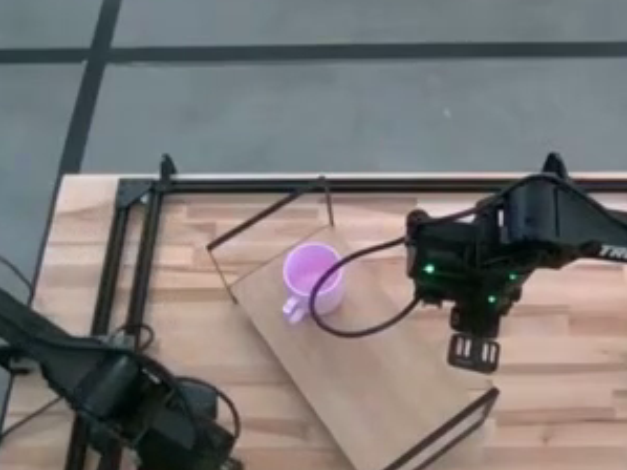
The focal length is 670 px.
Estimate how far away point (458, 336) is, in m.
0.74
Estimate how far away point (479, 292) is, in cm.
72.7
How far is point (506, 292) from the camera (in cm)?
71.1
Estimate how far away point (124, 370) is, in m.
0.64
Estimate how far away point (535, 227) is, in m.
0.60
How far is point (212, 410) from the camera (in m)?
0.81
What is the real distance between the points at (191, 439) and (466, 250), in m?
0.32
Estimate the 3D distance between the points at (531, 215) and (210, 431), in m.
0.38
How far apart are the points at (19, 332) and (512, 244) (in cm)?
47.8
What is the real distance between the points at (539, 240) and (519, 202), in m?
0.04
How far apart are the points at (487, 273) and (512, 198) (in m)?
0.10
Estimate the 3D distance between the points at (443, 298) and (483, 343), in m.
0.07
